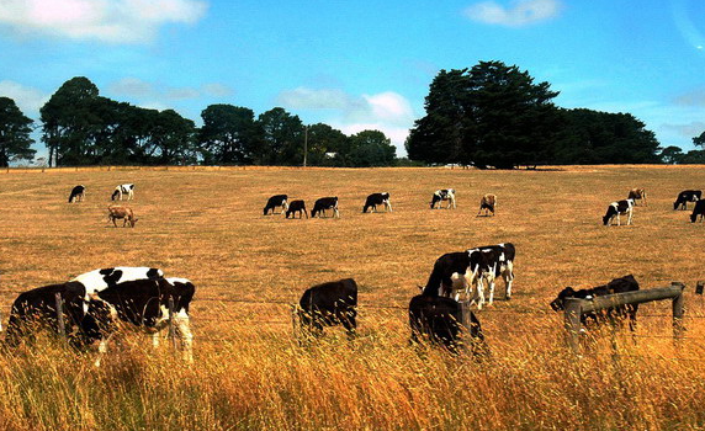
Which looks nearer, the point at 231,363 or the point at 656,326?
the point at 231,363

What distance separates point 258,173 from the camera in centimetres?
7716

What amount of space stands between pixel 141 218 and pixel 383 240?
18143 mm

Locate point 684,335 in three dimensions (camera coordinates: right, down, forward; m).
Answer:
(3.97, 1.43, 8.83)

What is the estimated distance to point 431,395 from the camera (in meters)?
6.71

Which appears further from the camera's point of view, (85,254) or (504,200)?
(504,200)

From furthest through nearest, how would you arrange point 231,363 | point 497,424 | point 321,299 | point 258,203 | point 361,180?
point 361,180 → point 258,203 → point 321,299 → point 231,363 → point 497,424

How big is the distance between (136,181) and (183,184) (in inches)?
207

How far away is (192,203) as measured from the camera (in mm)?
51383

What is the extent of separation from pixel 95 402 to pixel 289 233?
27.4 meters

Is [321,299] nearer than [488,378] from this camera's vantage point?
No

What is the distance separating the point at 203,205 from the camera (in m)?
50.6

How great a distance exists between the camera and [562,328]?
8001 mm

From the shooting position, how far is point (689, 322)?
34.1 ft

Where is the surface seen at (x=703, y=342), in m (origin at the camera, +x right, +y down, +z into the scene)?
(3.95, 1.44, 8.34)

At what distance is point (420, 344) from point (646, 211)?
37778 mm

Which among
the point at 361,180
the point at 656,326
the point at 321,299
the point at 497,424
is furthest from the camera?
the point at 361,180

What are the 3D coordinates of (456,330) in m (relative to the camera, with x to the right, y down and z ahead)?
(1.50, 1.66, 10.70)

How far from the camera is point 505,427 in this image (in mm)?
6250

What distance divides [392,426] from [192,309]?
9692 millimetres

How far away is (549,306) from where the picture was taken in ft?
54.5

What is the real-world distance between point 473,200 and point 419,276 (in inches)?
1184

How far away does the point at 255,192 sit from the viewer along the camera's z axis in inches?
2288
